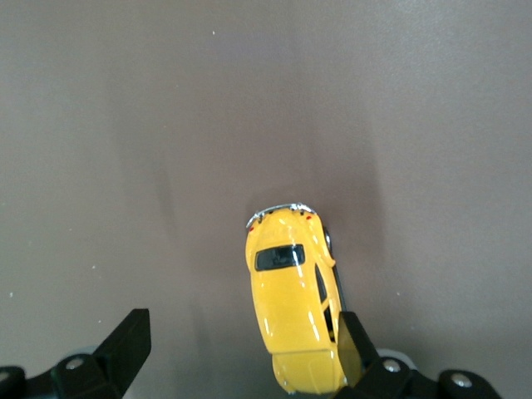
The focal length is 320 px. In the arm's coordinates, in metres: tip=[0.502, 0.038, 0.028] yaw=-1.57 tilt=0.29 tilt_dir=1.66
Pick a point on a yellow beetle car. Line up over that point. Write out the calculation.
Yellow beetle car: at (291, 262)
Spot straight below the gripper: (252, 310)
Error right in the image ~ 0.021 m
Error up in the image ~ 0.028 m
Image right, in the arm's axes = (cos(yaw), sin(yaw)) = (cos(-1.57), sin(-1.57)) = (0.001, -1.000)
Image up, in the arm's axes = (-sin(yaw), cos(yaw)) = (1.000, 0.001)
Move = error right * image right + error up * image up = 0.021 * (0.001, -1.000) + 0.028 * (1.000, 0.001) = (0.028, -0.021) m
Target = tip + move = (0.502, 0.038) + (0.028, -0.021) = (0.530, 0.017) m
Length of the move = sqrt(0.028**2 + (-0.021)**2) = 0.035 m
Already lined up (within 0.02 m)? 0.035 >= 0.02, so no
